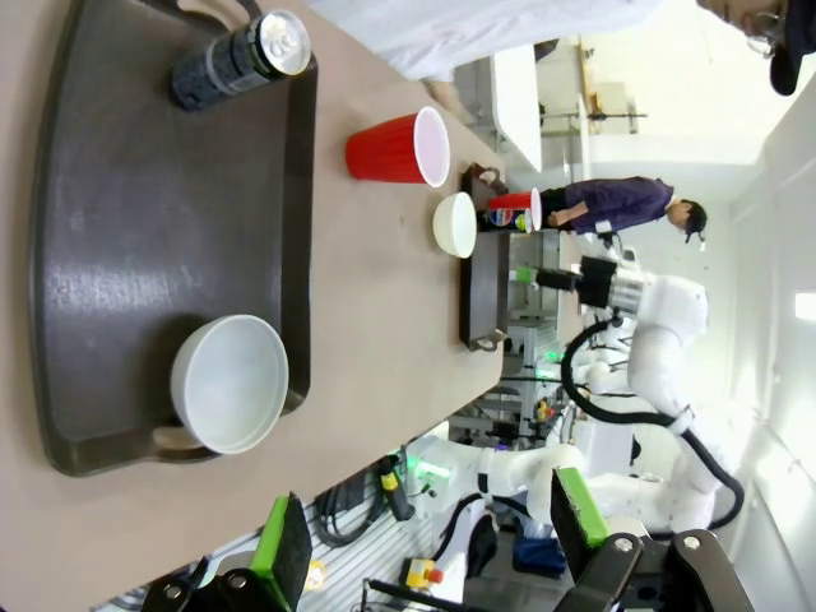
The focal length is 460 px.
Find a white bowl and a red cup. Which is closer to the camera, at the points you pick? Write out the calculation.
White bowl: at (231, 366), depth: about 40.5 cm
Red cup: at (406, 149), depth: about 49.4 cm
Depths: 40.5 < 49.4
Answer: white bowl
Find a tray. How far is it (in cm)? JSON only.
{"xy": [171, 222], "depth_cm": 34.5}
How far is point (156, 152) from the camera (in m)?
0.32
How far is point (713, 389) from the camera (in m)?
3.83
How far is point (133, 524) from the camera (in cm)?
32.9
